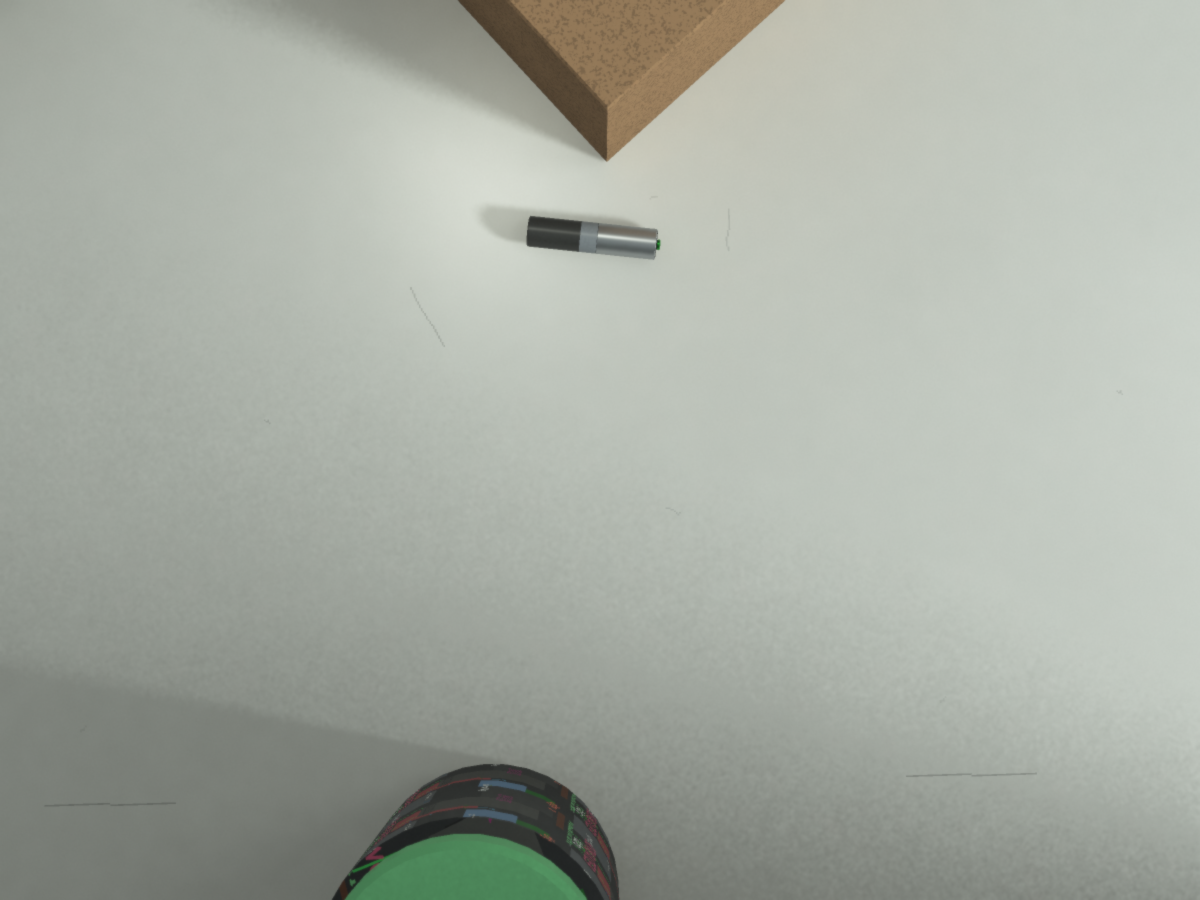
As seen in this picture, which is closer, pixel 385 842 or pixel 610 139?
pixel 385 842

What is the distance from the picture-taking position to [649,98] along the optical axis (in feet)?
1.932

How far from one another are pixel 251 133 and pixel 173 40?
0.042 meters

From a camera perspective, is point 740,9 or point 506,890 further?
point 740,9

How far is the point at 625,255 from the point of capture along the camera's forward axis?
0.620 metres

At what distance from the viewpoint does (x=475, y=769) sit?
60.1cm

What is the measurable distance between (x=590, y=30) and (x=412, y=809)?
240 millimetres

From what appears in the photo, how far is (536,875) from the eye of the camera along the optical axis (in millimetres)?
474

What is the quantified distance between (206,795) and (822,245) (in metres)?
0.281

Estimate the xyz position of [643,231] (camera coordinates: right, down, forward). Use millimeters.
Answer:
(15, -74, 618)

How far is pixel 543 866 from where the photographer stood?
47.6 cm

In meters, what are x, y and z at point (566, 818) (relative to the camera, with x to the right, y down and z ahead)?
(-0.010, 0.111, 0.550)

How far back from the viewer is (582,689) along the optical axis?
62.0 cm

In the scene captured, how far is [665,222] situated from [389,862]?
0.826 ft

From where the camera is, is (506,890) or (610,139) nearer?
(506,890)

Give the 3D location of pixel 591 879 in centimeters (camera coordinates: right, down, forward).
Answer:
(-0.2, 11.6, 49.4)

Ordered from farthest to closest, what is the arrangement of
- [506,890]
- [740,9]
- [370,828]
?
1. [370,828]
2. [740,9]
3. [506,890]

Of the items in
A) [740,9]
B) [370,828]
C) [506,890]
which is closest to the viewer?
[506,890]

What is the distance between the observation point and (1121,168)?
62.8 centimetres

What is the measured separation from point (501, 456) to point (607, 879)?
157 mm

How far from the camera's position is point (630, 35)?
1.814 ft

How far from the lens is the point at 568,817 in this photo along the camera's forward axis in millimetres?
555
